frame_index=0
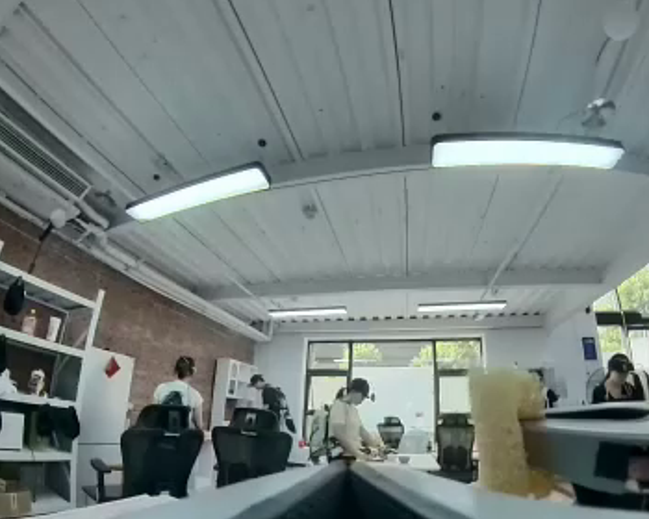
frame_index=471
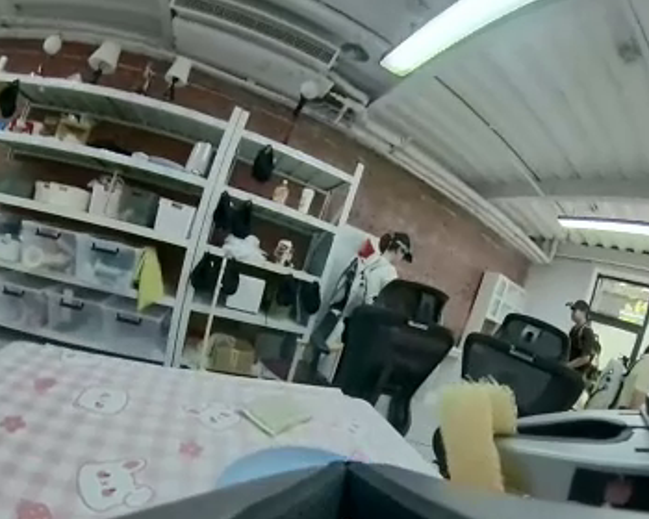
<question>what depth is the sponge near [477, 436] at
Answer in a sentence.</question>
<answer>The depth is 0.11 m.</answer>
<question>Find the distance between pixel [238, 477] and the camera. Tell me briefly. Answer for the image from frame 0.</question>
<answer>Approximately 1.37 m.</answer>
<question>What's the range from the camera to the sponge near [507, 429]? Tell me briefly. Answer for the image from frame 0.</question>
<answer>0.12 m or so.</answer>
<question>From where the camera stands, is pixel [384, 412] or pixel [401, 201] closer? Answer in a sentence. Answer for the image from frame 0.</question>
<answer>Pixel [401, 201] sits closer.</answer>
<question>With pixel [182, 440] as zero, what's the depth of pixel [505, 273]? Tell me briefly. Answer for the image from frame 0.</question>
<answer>by 1.77 m</answer>
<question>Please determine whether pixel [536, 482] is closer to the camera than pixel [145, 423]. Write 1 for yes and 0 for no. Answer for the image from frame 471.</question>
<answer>1</answer>
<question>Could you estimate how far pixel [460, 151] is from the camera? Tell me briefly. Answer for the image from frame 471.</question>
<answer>Maybe 2.91 m.</answer>
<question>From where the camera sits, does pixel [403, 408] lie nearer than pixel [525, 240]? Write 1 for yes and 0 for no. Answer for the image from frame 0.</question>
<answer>0</answer>
